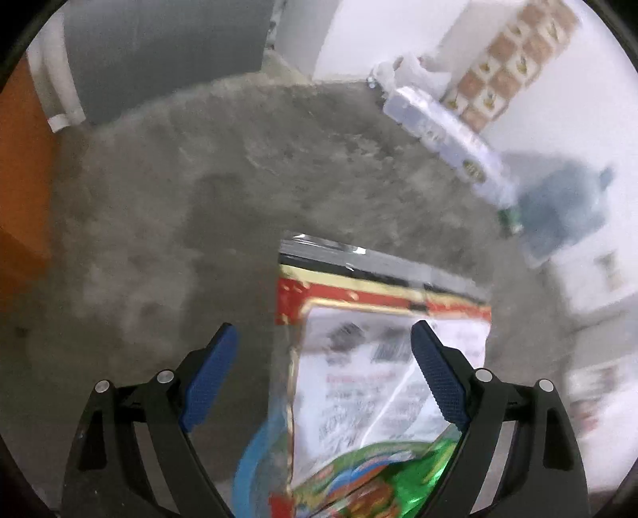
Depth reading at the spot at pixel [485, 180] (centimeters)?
Looks like 66.0 centimeters.
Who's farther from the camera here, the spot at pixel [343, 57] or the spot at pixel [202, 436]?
It's the spot at pixel [343, 57].
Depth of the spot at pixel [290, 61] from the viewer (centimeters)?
Roughly 65.4 centimeters from the viewpoint.
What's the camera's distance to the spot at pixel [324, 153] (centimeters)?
About 54.7 centimeters from the camera.
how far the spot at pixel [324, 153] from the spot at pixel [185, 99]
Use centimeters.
Somewhere around 44.8 centimeters.
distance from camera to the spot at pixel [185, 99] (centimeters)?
Estimated at 49.7 centimeters.
